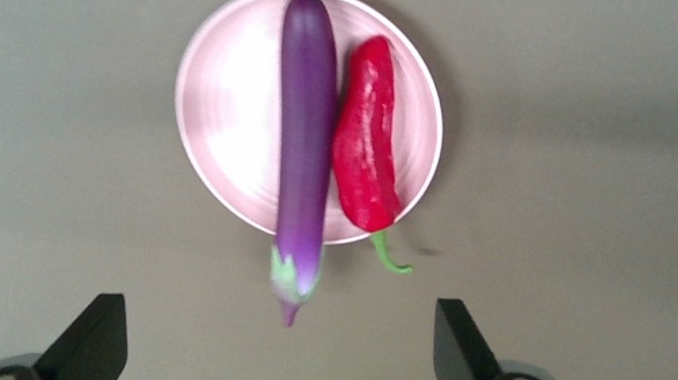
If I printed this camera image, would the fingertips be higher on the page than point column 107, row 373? Yes.
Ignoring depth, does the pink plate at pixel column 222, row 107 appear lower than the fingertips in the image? No.
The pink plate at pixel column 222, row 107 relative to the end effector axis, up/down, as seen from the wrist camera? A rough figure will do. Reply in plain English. Estimate: 2 inches up.
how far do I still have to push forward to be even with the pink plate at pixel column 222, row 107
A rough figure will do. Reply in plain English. The pink plate at pixel column 222, row 107: 10 inches.
